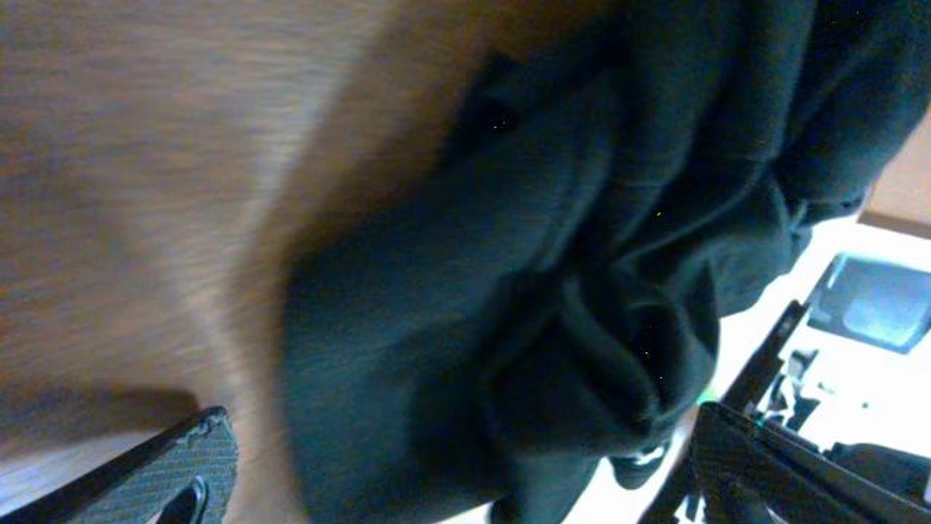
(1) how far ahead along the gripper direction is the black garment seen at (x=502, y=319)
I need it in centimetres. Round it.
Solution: Around 3 cm to go.
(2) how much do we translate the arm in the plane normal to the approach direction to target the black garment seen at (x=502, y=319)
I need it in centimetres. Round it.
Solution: Approximately 1 cm to the right and 1 cm up.
